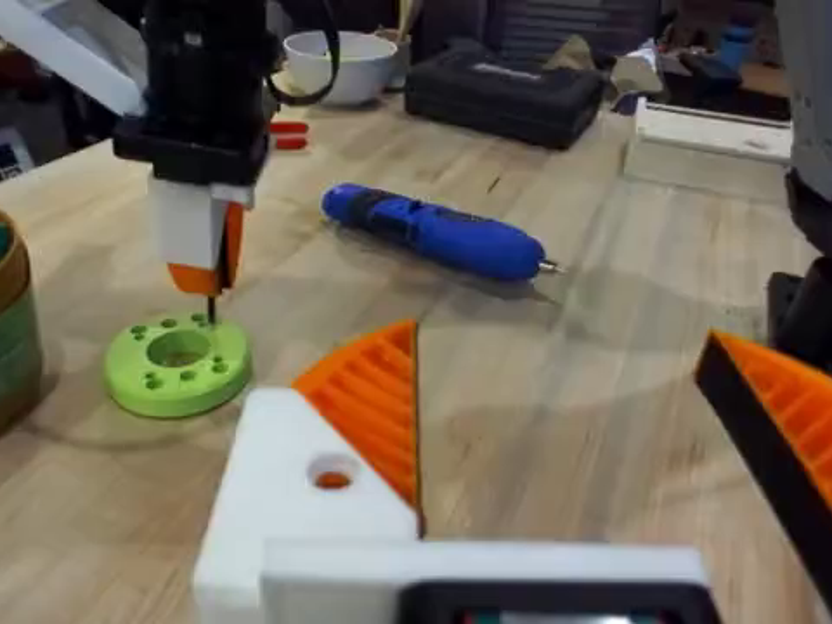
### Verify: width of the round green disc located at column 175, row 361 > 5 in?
No

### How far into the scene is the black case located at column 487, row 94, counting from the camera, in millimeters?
Around 780 mm

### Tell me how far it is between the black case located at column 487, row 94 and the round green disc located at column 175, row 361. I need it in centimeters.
Around 54 cm

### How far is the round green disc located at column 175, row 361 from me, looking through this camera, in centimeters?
Around 42 cm

